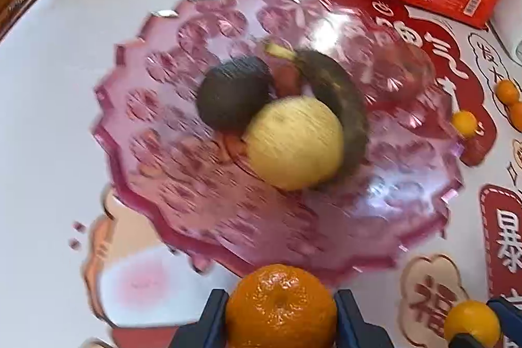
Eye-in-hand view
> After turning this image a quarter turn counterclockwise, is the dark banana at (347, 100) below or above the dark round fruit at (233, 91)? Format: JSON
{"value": "above"}
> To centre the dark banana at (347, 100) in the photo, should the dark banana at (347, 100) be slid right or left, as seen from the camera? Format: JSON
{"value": "left"}
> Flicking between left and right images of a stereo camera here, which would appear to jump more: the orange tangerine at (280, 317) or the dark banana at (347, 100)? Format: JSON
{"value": "the orange tangerine"}
